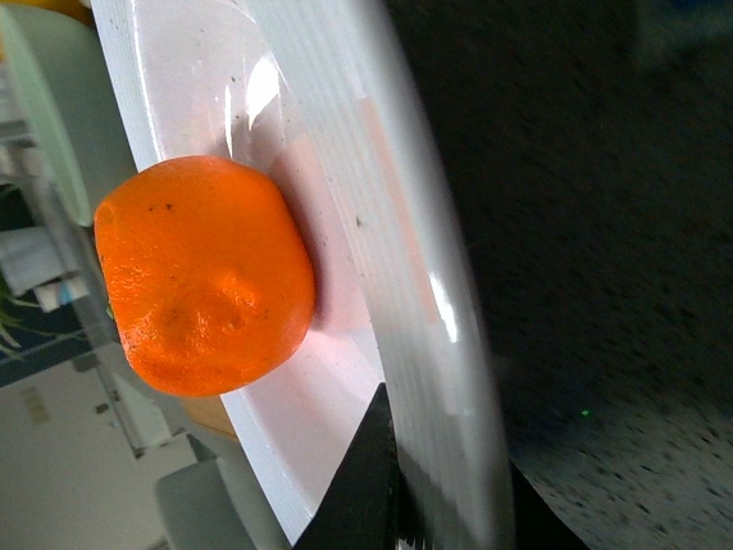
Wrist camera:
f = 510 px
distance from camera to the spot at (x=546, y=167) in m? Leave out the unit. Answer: 0.113
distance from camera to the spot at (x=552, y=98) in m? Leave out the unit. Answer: 0.105
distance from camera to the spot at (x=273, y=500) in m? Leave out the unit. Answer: 0.207
